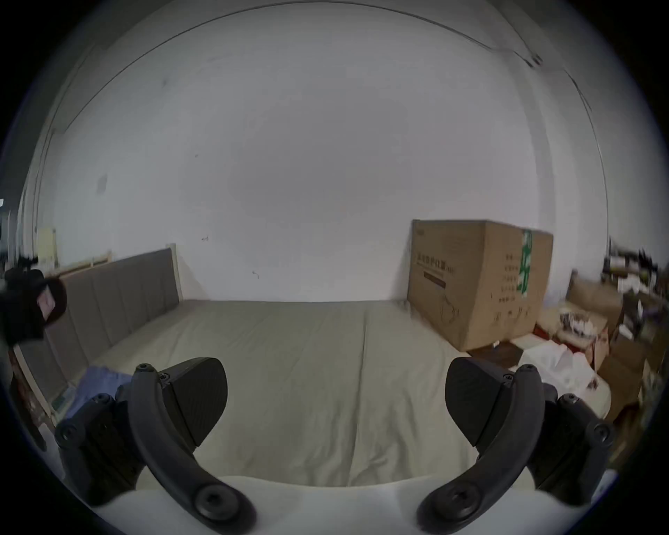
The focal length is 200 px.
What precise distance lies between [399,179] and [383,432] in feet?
3.70

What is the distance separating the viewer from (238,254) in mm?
1053

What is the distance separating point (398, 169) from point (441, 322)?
2.723 ft

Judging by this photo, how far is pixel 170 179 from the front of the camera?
2.928ft

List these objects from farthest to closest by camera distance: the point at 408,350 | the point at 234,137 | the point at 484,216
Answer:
the point at 484,216, the point at 234,137, the point at 408,350

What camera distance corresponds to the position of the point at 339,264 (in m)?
1.11

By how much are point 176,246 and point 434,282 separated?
1486mm

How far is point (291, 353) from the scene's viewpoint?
0.66 meters

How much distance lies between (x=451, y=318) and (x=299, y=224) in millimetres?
864

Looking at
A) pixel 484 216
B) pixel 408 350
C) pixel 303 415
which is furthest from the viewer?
pixel 484 216

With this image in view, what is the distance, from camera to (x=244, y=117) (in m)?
0.86

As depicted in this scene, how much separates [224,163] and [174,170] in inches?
15.17

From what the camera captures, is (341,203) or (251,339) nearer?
(251,339)

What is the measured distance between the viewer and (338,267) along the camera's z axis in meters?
1.11

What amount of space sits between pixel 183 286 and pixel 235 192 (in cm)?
70.4

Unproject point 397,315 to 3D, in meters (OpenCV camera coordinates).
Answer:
(0.316, 0.239, 0.947)

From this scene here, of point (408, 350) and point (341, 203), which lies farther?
point (341, 203)

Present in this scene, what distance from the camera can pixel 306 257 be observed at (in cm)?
108.5

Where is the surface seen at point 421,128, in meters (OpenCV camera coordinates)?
(0.521, -0.840, 0.925)

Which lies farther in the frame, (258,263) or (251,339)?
(258,263)

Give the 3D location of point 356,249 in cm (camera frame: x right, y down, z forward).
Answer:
(12.3, -10.0, 109.4)

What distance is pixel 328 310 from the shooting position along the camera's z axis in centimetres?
103.3

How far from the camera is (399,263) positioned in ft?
3.70
